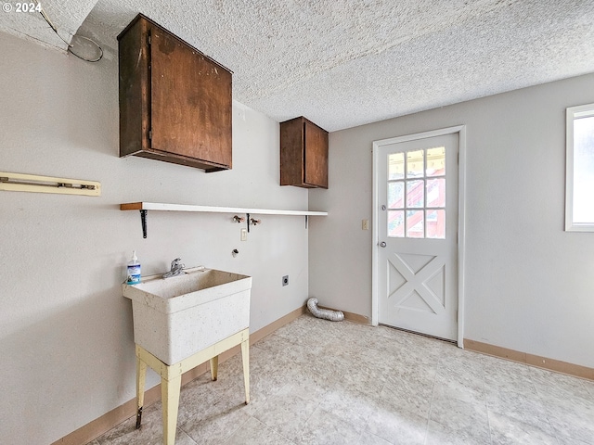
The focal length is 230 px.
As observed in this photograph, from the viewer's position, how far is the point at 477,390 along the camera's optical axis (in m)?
1.65

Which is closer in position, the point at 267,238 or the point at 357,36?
the point at 357,36

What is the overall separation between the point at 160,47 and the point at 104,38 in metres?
0.37

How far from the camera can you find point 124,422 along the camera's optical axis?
142 centimetres

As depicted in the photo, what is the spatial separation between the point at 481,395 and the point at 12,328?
2.74 m

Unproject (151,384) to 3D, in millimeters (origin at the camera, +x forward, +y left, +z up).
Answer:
(1572, 973, -1085)

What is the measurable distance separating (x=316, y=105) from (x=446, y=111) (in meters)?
1.27

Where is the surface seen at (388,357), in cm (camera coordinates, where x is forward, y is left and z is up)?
(207, -81, -119)

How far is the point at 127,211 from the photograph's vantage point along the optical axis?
147 centimetres

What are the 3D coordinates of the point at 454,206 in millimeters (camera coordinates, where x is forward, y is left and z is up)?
(2250, -1508, 156)

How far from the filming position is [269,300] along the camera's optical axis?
2514 millimetres

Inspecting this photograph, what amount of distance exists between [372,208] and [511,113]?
4.60ft

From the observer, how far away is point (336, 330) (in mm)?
2570

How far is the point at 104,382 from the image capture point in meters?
1.37

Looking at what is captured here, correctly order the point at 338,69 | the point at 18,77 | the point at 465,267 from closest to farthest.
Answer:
the point at 18,77
the point at 338,69
the point at 465,267

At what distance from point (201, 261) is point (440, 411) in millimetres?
1923

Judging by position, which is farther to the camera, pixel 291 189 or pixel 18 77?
pixel 291 189

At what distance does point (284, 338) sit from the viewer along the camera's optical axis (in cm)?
238

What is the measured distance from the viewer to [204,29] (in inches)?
51.2

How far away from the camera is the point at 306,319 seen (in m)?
2.86

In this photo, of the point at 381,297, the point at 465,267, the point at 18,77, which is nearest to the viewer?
the point at 18,77

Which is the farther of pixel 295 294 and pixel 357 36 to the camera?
pixel 295 294

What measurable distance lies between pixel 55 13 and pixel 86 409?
6.47 feet
